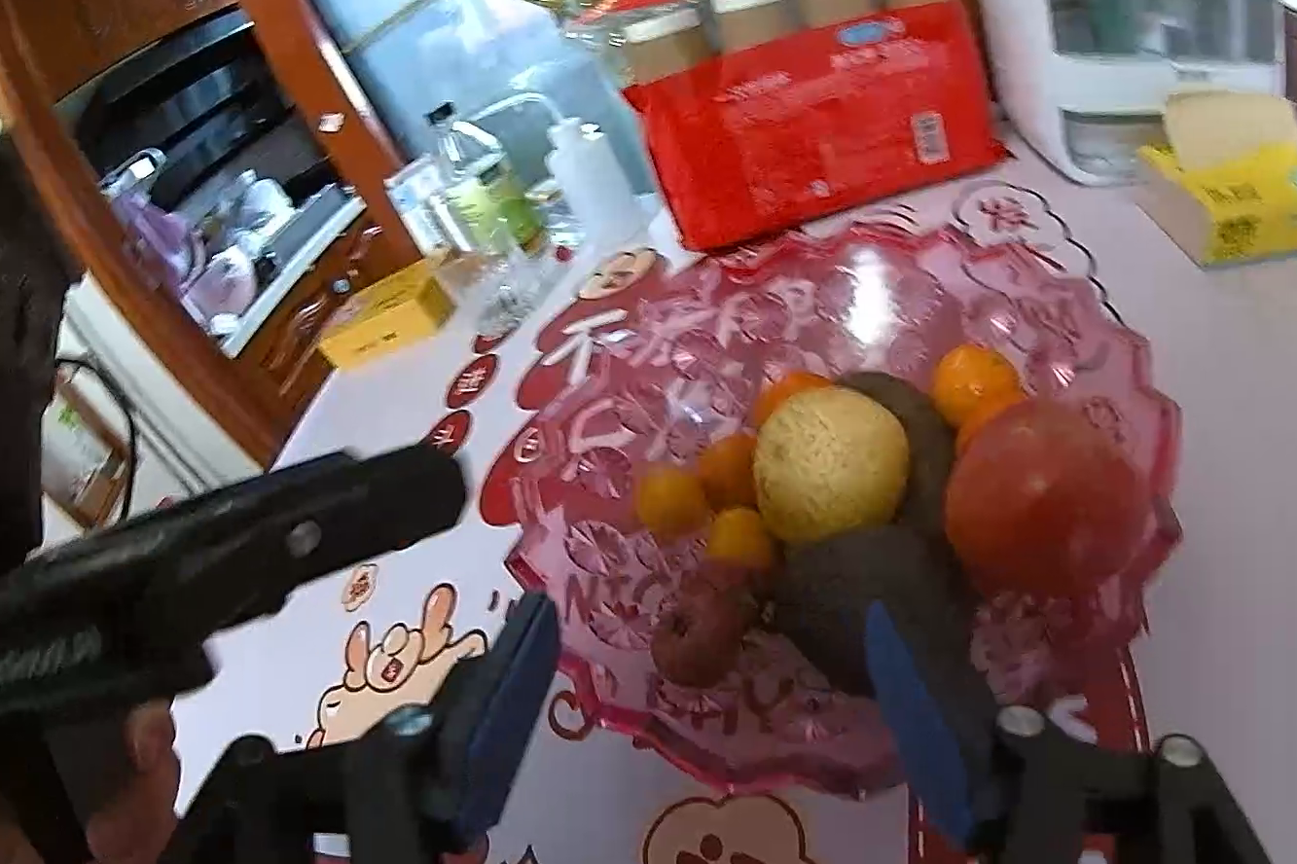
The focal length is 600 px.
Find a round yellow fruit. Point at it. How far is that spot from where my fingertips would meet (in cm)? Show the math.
Where the fingertips would meet: pixel (717, 610), depth ≈ 12.9 cm
Round yellow fruit: pixel (827, 468), depth ≈ 20.7 cm
Forward = object depth − fingertip depth = 20.7 − 12.9 = 7.8 cm
Right of the fingertips ≈ 3.9 cm
Down from the fingertips ≈ -2.9 cm
Total distance = √(forward² + right² + down²) = √(7.8² + 3.9² + (-2.9)²) = 9.2 cm
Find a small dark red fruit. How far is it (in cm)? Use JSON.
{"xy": [696, 637], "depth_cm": 19.9}
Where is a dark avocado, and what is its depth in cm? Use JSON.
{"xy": [847, 585], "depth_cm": 16.9}
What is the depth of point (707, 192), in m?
0.427
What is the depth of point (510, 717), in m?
0.086
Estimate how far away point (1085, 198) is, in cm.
36.9
